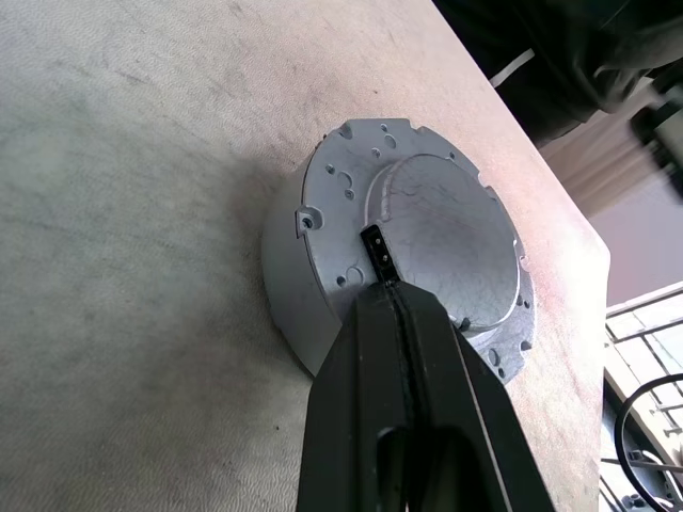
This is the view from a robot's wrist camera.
Q: Can the camera see the motor housing right now? (Y/N)
A: Y
Q: Which one's nearer, the spot at 383,93 or the spot at 149,313?
A: spot at 149,313
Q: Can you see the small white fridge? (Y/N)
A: N
